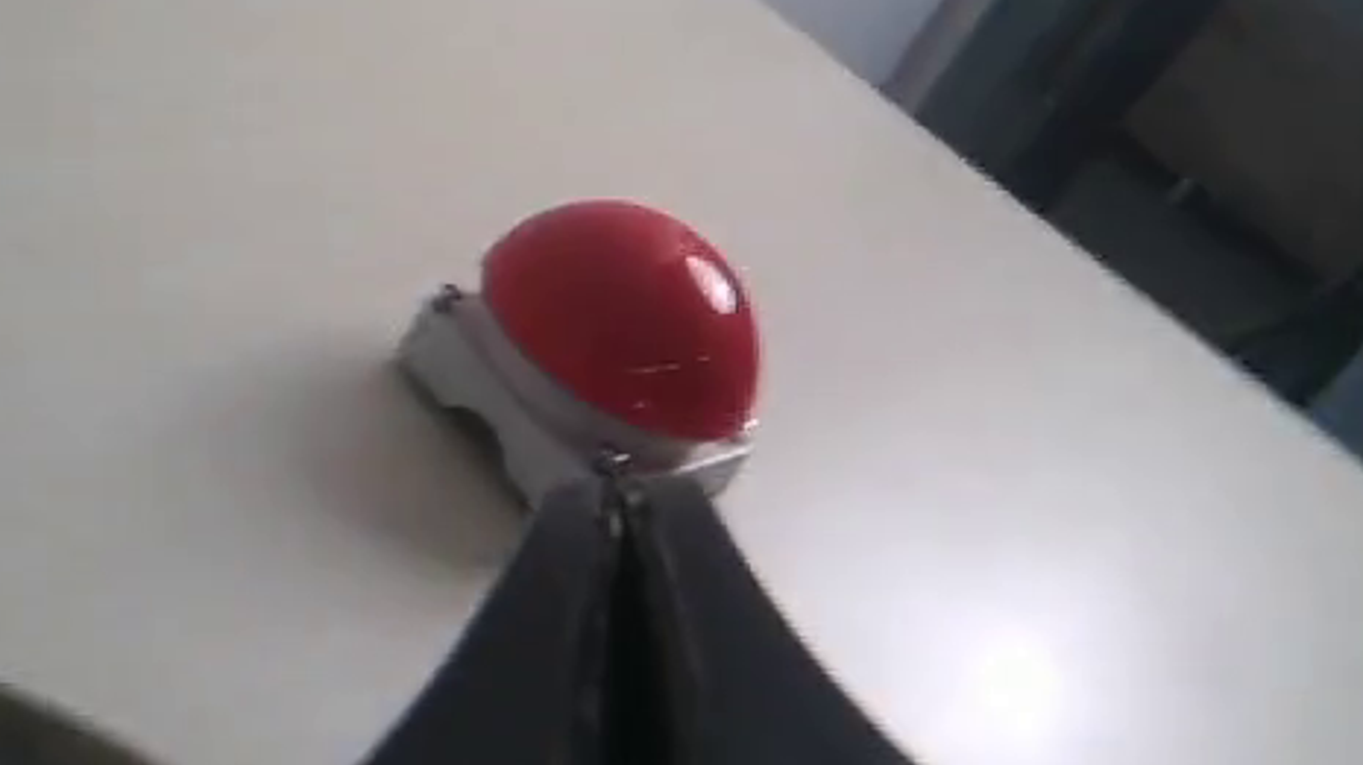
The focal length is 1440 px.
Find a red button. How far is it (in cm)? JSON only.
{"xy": [614, 294], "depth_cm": 39.6}
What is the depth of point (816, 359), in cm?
56.5
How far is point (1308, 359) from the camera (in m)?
2.142
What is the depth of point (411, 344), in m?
0.422
